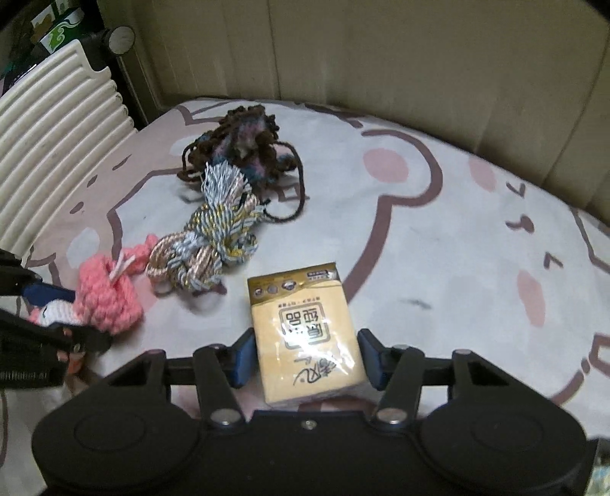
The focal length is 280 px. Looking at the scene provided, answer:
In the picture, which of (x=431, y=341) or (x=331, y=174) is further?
(x=331, y=174)

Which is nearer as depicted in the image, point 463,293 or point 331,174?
point 463,293

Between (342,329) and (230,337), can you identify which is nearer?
(342,329)

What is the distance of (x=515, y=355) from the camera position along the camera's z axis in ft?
0.48

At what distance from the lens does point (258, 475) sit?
4.0cm

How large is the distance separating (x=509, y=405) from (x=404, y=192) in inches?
7.70

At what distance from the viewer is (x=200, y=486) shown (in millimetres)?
36

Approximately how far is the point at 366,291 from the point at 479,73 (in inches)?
8.88

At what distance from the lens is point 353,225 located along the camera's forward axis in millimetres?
206

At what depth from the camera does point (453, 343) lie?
0.16m

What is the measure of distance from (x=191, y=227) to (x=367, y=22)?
24.4 cm

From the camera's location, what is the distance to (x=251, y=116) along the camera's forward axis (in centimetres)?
18.8

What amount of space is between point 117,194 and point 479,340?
0.35 metres

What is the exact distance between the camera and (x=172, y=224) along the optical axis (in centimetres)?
21.5

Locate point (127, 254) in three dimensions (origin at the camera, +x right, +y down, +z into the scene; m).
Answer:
(-0.133, -0.008, 0.184)

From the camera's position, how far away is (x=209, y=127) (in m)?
0.30

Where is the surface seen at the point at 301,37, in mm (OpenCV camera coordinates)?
(-6, -243, 237)

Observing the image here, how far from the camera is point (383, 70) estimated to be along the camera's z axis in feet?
0.77

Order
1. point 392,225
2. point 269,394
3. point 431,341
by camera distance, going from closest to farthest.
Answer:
point 269,394, point 431,341, point 392,225

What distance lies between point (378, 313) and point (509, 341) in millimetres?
97

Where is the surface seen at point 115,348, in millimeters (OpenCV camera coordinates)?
(-134, 59, 162)

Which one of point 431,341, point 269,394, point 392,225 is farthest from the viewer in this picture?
point 392,225

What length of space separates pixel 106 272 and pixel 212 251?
7.3cm
